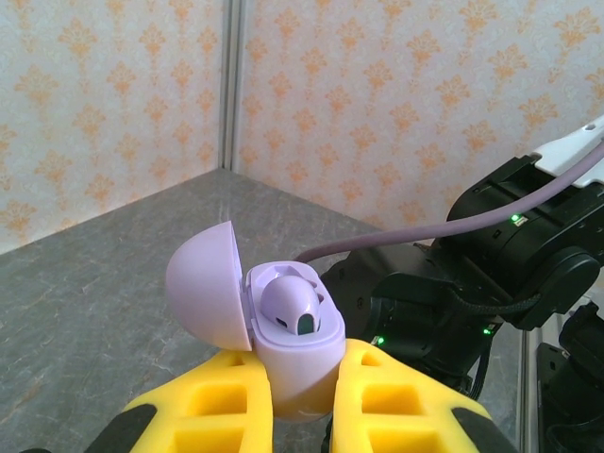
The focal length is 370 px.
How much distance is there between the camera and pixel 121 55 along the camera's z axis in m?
0.63

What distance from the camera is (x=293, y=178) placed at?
89.9 centimetres

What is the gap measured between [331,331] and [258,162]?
2.892 ft

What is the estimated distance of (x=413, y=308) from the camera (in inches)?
8.55

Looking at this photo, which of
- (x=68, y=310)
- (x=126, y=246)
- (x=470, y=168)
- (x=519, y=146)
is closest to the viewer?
(x=68, y=310)

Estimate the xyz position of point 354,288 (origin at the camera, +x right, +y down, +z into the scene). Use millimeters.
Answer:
(33, 36, 217)

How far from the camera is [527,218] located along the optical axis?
0.702ft

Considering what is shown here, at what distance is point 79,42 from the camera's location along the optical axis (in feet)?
1.84

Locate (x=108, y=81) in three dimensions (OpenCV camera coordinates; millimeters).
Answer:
(-321, -247, 624)

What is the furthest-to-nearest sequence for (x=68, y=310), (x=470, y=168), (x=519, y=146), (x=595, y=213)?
(x=470, y=168) → (x=519, y=146) → (x=68, y=310) → (x=595, y=213)

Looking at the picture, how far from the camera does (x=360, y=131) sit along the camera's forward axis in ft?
2.53

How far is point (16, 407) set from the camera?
14.11 inches

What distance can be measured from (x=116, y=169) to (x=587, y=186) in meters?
0.71

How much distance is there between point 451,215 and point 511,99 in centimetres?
49.2

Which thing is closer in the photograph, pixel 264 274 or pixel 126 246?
pixel 264 274

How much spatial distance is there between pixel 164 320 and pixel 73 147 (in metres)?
0.35

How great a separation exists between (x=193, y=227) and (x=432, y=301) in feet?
1.75

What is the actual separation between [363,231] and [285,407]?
27.13 inches

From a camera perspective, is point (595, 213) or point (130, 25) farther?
point (130, 25)

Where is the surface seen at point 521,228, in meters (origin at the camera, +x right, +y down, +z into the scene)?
(0.129, 0.001, 0.212)

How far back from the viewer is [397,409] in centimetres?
7.0

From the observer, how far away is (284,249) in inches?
25.80

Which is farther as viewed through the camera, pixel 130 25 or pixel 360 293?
pixel 130 25
